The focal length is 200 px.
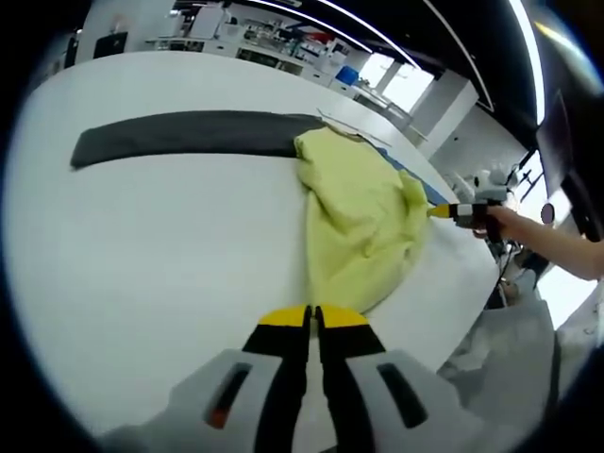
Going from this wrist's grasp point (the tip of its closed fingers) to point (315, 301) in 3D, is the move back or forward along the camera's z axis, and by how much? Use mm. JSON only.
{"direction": "forward", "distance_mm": 22}

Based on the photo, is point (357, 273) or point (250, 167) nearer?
point (357, 273)

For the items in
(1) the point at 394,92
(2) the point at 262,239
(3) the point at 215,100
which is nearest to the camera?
(2) the point at 262,239

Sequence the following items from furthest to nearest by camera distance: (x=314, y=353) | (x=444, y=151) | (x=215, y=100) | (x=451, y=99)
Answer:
(x=444, y=151) → (x=451, y=99) → (x=215, y=100) → (x=314, y=353)

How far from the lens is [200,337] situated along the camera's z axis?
95 mm

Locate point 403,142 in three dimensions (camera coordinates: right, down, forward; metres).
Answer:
(0.446, -0.381, 0.830)

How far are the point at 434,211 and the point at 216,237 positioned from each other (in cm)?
38.6

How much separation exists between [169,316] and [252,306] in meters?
0.060

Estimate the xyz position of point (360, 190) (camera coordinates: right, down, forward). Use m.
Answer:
(0.069, -0.045, 0.271)

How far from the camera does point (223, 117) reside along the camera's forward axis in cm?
25.7

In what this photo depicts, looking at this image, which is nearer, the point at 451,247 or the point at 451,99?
the point at 451,247

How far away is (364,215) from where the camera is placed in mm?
219

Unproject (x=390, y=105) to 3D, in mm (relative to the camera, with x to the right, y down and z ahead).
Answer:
(1173, -1725, 2399)

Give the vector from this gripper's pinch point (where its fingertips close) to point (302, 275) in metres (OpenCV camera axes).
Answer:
(-0.004, -0.007, 0.036)

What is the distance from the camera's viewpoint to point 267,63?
2335mm

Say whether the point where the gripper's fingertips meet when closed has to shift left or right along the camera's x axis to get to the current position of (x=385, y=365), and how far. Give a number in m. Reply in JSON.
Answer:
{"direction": "right", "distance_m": 0.029}

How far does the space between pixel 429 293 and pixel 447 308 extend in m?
0.049

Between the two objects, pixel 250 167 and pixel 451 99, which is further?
pixel 451 99

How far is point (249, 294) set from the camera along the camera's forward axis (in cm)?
13.0

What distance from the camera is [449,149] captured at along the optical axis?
12.905 feet

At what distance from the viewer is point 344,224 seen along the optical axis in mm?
199

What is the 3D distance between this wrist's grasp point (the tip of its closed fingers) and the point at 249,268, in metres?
0.050

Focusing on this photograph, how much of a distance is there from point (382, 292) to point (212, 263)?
0.152 metres

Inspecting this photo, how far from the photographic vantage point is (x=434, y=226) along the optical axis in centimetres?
36.2

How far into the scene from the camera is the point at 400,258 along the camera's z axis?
205 mm

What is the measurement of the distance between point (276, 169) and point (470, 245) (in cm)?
56.1

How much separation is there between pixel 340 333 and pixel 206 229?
0.413ft
